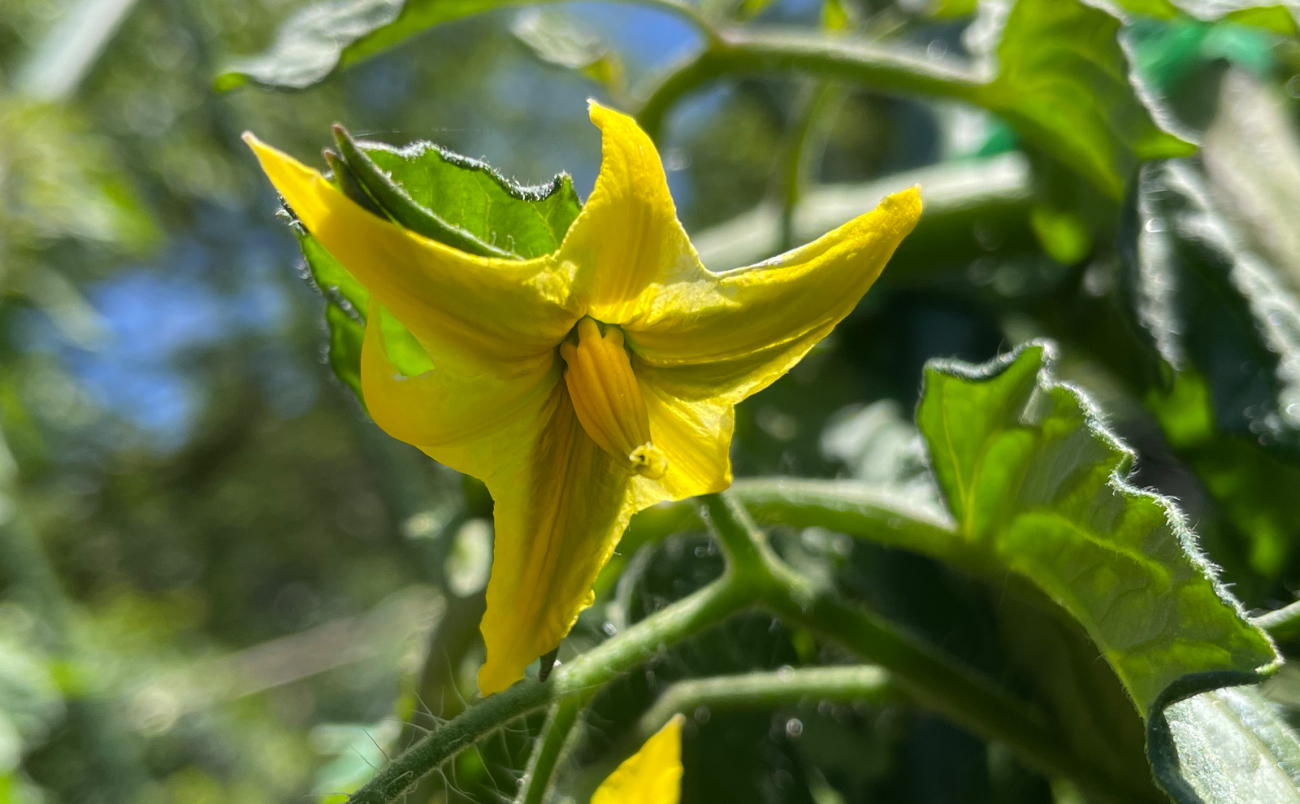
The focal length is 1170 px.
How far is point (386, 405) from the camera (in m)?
0.056
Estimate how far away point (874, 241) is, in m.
0.060
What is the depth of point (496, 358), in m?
0.061
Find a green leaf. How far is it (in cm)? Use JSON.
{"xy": [1083, 527], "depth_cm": 6.8}
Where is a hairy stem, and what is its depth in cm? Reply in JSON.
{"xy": [563, 683], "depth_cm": 6.6}
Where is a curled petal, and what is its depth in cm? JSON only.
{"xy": [549, 539], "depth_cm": 6.1}
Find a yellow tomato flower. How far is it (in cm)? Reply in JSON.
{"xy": [584, 363], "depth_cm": 6.1}
